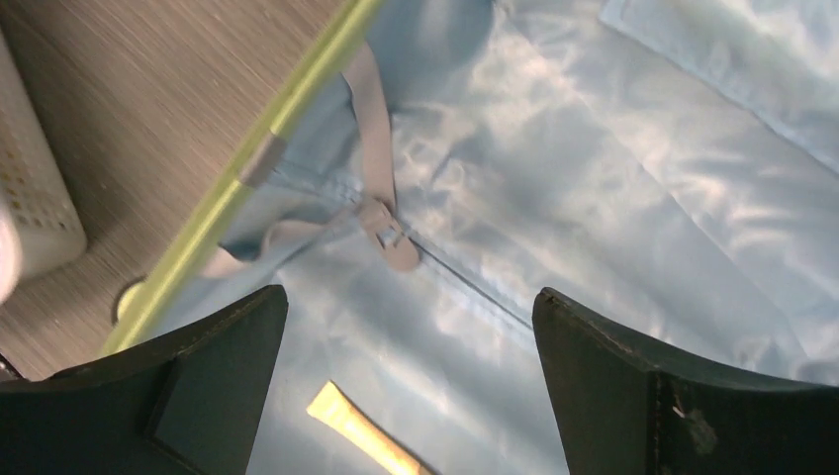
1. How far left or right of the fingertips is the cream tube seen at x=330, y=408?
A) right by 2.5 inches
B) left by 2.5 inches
B
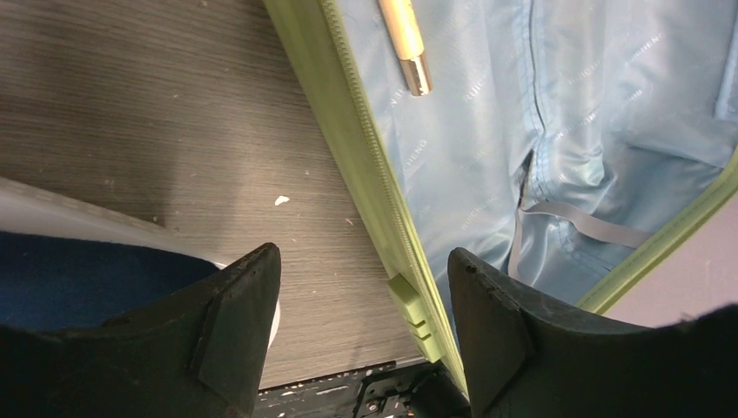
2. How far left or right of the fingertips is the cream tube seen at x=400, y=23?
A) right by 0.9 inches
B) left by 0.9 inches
A
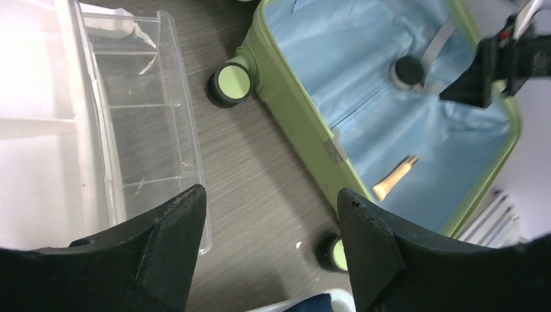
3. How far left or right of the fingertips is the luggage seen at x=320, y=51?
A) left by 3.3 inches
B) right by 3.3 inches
B
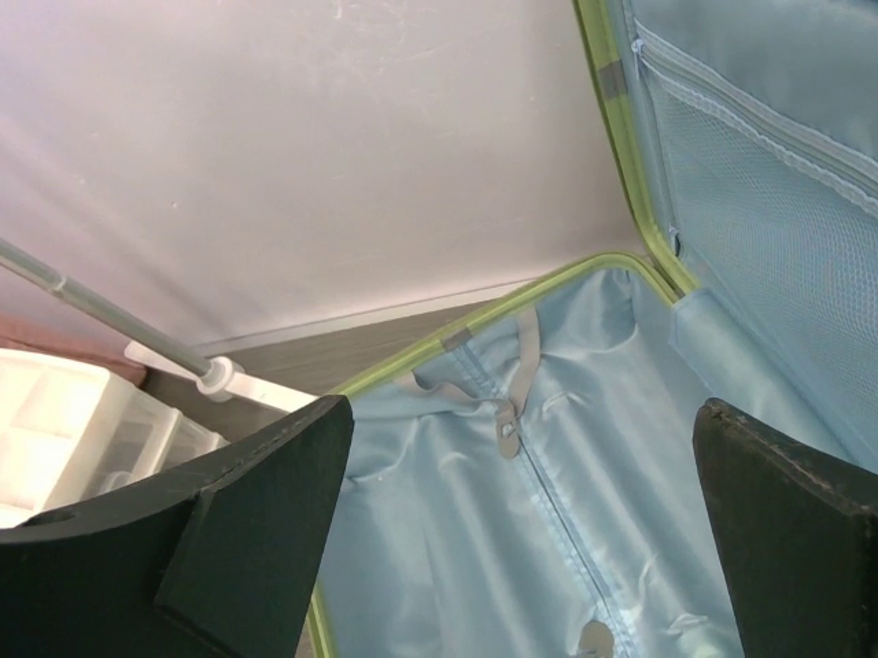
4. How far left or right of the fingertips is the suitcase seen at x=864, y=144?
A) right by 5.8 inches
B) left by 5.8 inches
A
